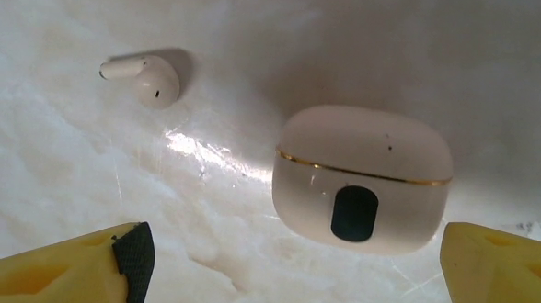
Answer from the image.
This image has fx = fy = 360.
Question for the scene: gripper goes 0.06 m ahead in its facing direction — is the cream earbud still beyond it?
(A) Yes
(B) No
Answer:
(B) No
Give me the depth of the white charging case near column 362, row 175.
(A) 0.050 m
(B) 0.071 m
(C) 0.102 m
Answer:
(C) 0.102 m
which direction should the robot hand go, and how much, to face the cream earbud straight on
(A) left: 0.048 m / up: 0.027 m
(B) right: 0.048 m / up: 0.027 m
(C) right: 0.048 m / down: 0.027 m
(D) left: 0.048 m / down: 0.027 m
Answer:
(A) left: 0.048 m / up: 0.027 m
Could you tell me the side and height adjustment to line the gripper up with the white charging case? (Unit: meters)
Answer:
right: 0.019 m / up: 0.009 m
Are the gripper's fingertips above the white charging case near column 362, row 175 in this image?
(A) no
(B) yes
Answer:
(A) no
